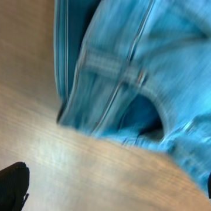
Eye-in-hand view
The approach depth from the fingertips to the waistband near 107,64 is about 12 cm.
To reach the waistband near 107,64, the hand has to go left.
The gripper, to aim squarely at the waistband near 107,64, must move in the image up.
